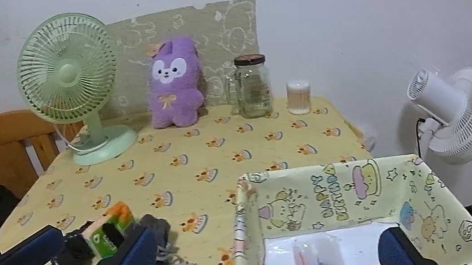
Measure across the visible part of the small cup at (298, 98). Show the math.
True span ≈ 8.0 cm
Edge pixels: (297, 80), (299, 114)
Apparent span = sqrt((299 - 297)^2 + (114 - 80)^2) = 34 px
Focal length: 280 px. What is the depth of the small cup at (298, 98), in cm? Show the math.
Depth = focal length * true span / apparent span = 280 * 8.0 / 34 = 65.9 cm
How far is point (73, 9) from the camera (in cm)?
55.8
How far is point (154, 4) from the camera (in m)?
0.601
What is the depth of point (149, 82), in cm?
63.6
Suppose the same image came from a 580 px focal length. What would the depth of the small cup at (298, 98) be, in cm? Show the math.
Depth = focal length * true span / apparent span = 580 * 8.0 / 34 = 136.5 cm
